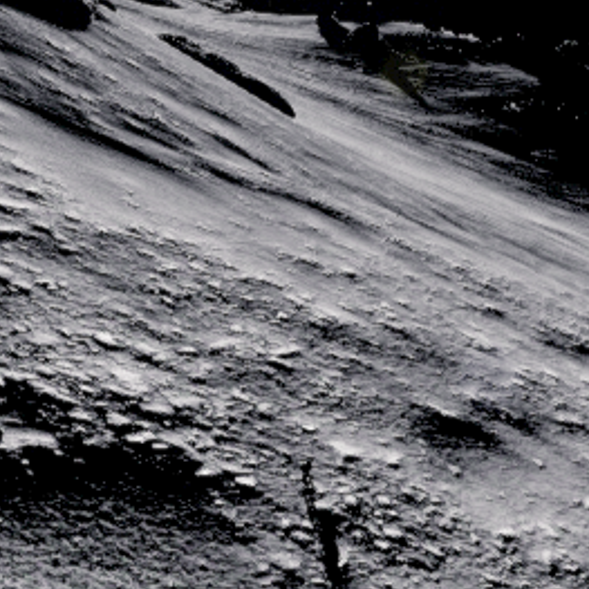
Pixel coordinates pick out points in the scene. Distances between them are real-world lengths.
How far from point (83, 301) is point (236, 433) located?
671mm

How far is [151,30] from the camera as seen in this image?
3592 cm

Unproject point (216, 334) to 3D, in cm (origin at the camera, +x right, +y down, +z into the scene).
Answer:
(-23, 12, 249)

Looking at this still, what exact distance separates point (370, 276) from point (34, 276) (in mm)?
2121

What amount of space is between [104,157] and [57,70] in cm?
164

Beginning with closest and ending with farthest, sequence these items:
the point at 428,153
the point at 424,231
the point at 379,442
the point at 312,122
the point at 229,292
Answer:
the point at 379,442 → the point at 229,292 → the point at 424,231 → the point at 312,122 → the point at 428,153

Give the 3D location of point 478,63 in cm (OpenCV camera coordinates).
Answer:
(1431, -1811, 5292)

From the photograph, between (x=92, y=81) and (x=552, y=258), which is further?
(x=552, y=258)

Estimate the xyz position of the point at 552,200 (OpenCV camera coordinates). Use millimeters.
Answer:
(10262, -3733, 27016)

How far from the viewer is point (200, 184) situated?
4.39m

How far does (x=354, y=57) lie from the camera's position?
5221cm

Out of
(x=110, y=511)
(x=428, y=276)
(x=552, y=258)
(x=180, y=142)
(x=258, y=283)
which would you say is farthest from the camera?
(x=552, y=258)

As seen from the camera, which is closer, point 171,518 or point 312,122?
point 171,518

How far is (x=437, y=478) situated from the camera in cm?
220

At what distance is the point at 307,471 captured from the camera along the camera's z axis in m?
1.96

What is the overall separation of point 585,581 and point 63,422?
4.66ft

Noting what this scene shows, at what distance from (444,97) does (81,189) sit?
43.0 metres

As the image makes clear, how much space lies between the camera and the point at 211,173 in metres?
4.84

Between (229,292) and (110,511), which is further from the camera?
(229,292)

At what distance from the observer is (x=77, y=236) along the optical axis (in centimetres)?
276

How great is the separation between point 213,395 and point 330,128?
57.7ft

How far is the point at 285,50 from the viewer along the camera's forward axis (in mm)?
47817

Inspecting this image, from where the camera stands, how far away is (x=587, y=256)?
1608 cm
